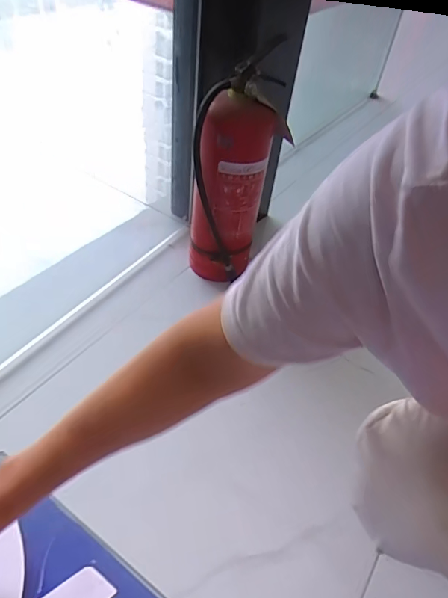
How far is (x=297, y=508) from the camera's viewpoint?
0.634m

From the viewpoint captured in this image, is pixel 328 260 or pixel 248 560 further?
pixel 248 560

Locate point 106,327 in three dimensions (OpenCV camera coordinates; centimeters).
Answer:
(-24.8, 5.9, 88.9)

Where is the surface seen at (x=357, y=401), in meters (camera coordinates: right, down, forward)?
(0.206, 0.158, 0.652)

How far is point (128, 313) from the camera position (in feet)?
3.070

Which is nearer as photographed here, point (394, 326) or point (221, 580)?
point (394, 326)

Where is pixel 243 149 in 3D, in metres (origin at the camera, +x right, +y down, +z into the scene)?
(0.037, -0.293, 0.824)

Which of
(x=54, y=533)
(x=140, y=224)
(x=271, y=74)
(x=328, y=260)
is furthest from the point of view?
(x=140, y=224)

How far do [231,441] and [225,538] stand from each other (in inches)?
5.26

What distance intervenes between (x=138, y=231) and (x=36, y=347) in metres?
0.439

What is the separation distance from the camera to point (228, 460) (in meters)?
0.639

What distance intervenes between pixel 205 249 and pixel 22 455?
0.659 metres

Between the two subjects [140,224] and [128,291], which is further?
[140,224]

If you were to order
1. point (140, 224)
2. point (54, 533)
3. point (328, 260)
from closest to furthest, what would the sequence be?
point (328, 260), point (54, 533), point (140, 224)

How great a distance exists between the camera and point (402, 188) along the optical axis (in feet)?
0.700

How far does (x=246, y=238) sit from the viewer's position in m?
0.971

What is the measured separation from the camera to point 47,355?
0.806 meters

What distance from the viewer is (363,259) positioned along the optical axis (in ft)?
0.797

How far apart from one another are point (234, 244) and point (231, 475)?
0.519m

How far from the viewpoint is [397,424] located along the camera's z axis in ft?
1.152

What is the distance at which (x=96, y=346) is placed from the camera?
85.6cm

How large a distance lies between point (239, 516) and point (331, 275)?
494 millimetres

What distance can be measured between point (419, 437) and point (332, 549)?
1.260ft
